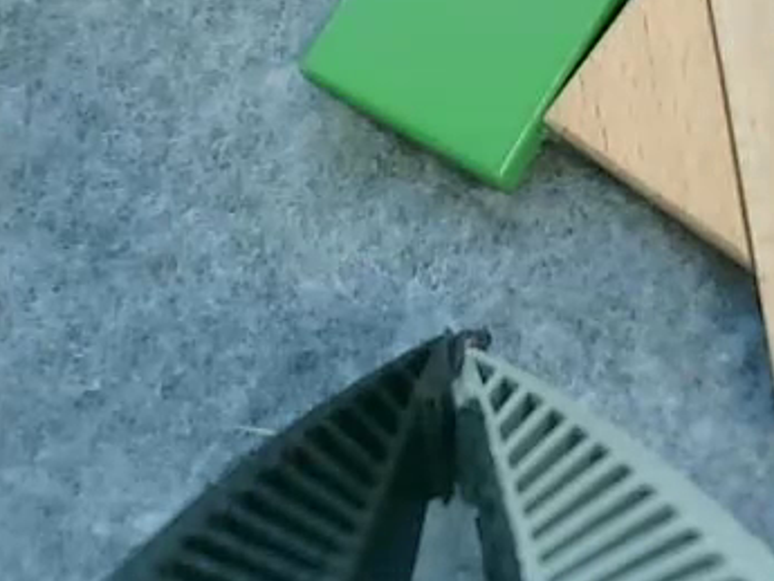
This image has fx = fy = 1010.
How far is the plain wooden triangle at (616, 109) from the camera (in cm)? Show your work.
Real span ≈ 2.4 cm
Opposite edges: (545, 121), (722, 92)
Span in pixels = √((722 − 545)² + (121 − 92)²) = 179 px
Distance = focal length × real span / span in pixels = 1010 × 2.4 / 179 = 13.5 cm
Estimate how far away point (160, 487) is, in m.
0.156
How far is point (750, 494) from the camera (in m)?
0.135
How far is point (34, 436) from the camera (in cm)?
16.4
